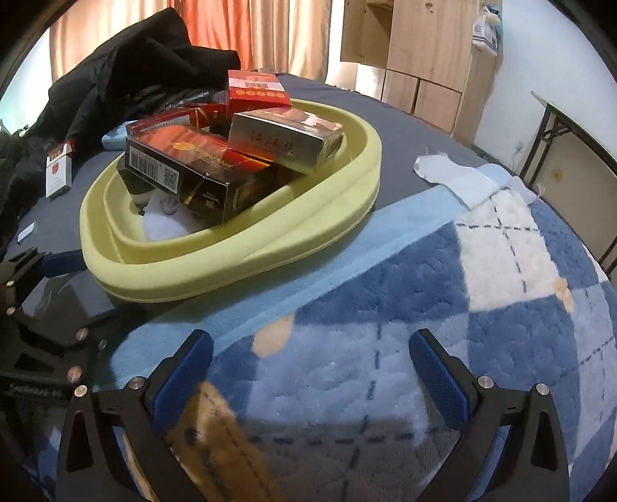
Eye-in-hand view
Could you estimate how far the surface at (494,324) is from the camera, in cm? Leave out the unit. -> 12.1
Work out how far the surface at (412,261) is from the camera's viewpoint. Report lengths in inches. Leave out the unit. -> 6.0
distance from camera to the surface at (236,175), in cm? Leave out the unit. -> 12.7
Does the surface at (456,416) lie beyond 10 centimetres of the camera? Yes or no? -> no
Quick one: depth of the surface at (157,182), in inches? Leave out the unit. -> 5.3
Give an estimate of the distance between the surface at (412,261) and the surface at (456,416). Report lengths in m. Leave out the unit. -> 0.106
